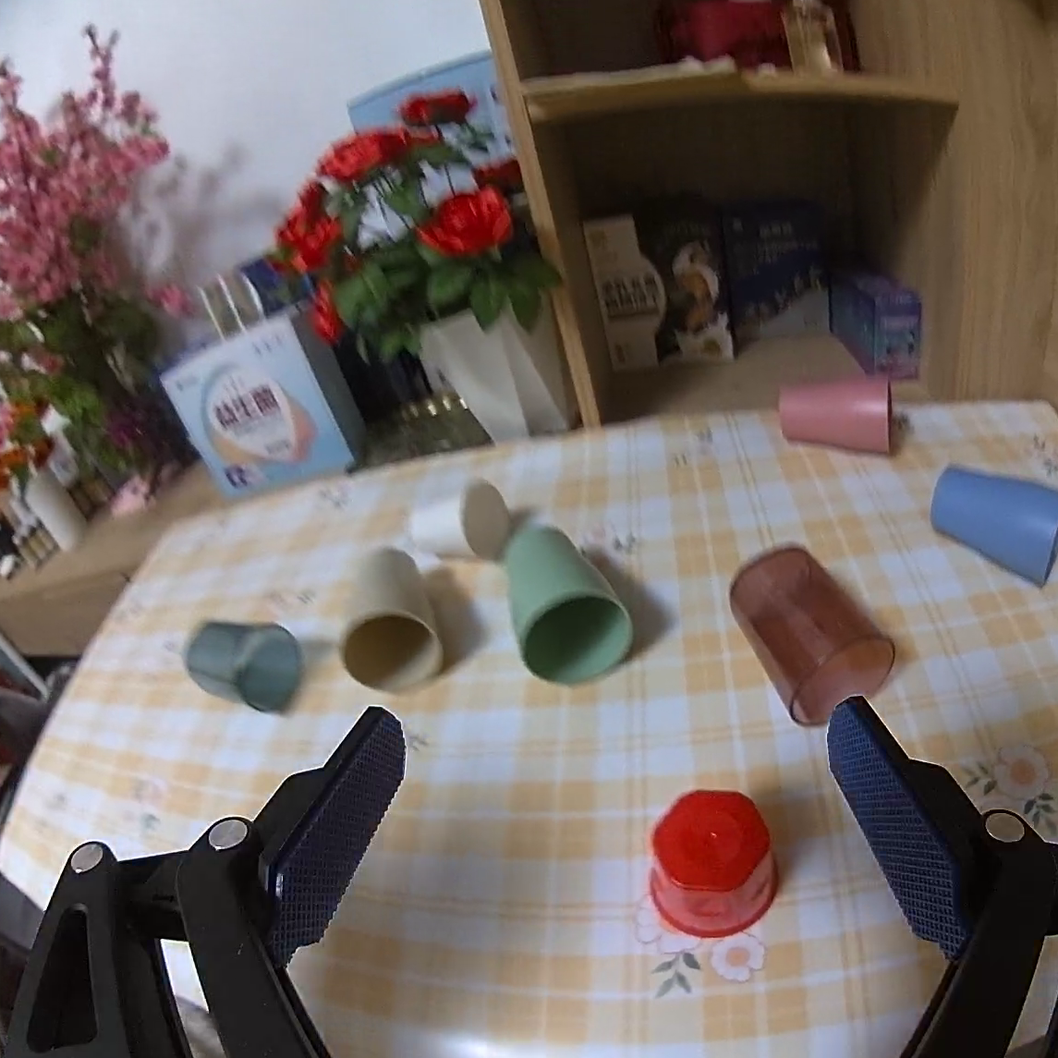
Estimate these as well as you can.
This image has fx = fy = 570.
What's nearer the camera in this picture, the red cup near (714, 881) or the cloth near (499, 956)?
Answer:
red cup
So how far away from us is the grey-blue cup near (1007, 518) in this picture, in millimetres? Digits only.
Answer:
338
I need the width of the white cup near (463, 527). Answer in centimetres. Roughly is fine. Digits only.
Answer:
5
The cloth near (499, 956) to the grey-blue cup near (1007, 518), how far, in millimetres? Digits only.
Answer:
426
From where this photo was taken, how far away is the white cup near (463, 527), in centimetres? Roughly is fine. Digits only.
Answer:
44
